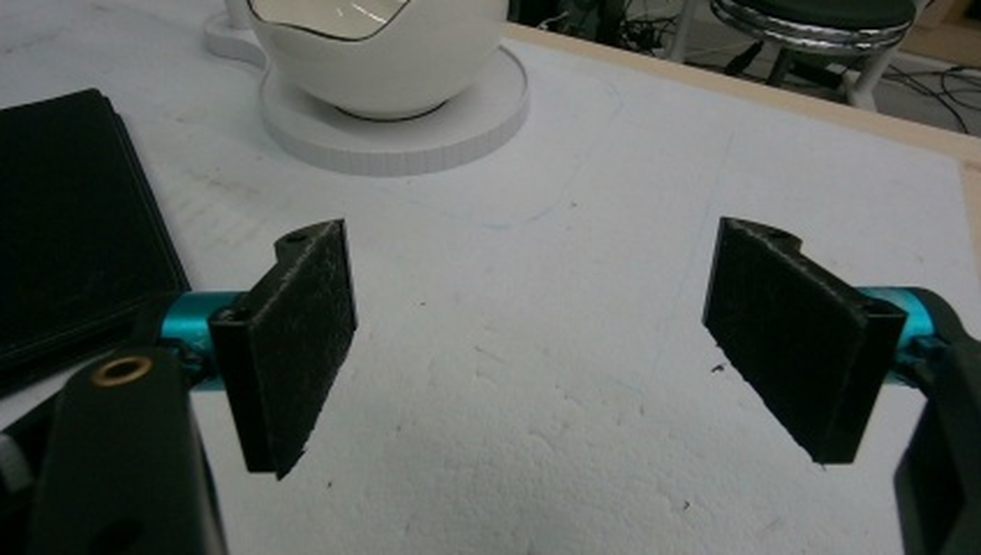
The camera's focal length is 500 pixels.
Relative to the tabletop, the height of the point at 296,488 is 0 centimetres.
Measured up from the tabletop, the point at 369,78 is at 5 centimetres.
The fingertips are 8 centimetres off the tabletop.
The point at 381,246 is 0 centimetres above the tabletop.
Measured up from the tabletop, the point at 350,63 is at 6 centimetres.
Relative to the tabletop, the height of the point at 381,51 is 6 centimetres.
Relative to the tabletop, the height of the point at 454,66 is 5 centimetres.
